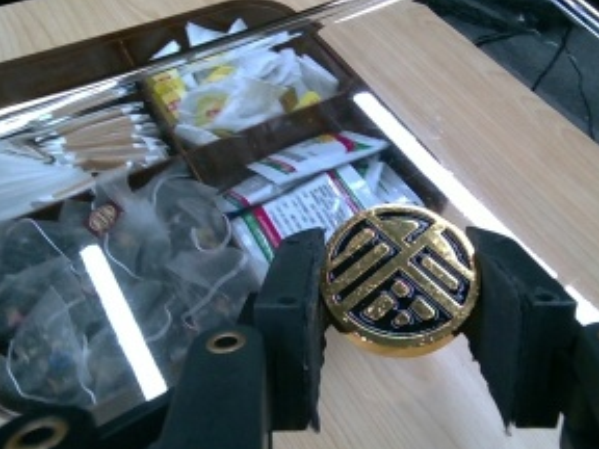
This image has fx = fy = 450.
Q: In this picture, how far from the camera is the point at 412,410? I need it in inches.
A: 9.7
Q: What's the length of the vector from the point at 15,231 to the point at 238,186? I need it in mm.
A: 122
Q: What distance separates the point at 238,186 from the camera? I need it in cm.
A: 30.0
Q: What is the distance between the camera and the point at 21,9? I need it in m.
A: 0.475
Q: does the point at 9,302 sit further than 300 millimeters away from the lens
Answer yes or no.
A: no
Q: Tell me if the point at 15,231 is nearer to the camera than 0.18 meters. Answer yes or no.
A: no
